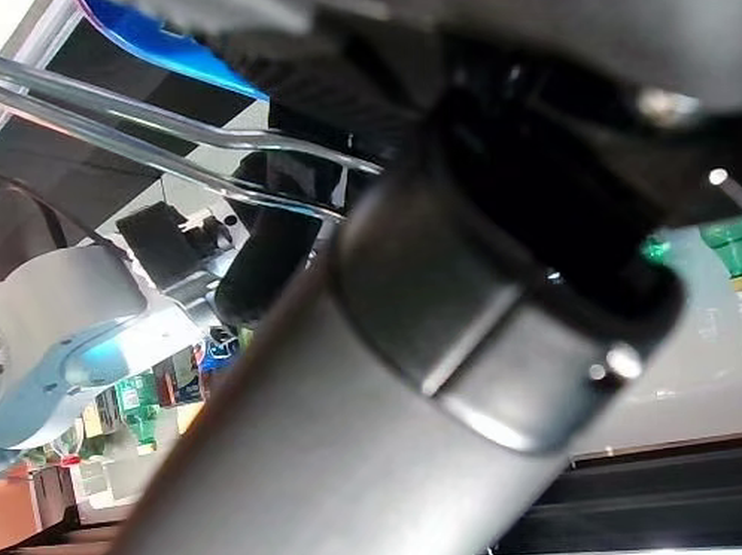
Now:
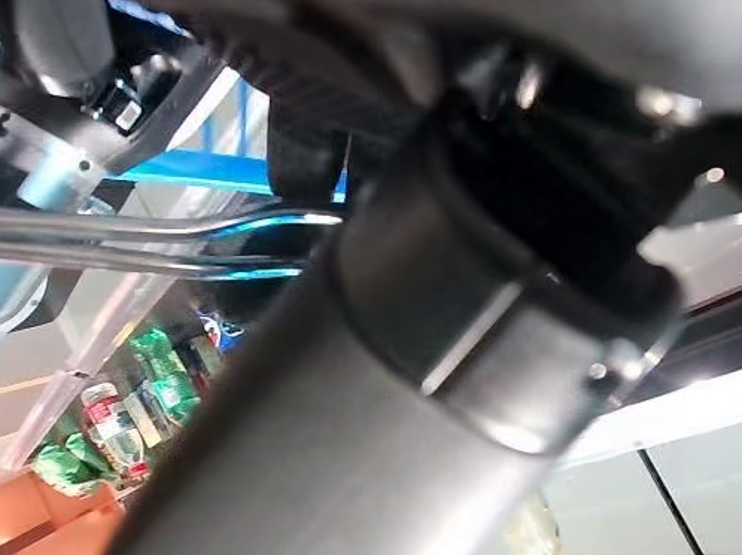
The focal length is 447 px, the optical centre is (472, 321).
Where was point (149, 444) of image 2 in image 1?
[90, 435]
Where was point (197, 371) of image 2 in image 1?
[163, 374]
